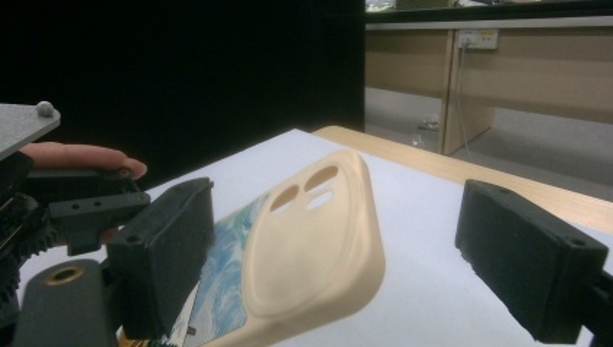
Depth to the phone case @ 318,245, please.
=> 107 millimetres
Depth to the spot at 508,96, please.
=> 1453 millimetres
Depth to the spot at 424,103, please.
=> 2392 millimetres
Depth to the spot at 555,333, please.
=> 69 millimetres
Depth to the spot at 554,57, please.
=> 1264 millimetres
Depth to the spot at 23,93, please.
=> 674 millimetres
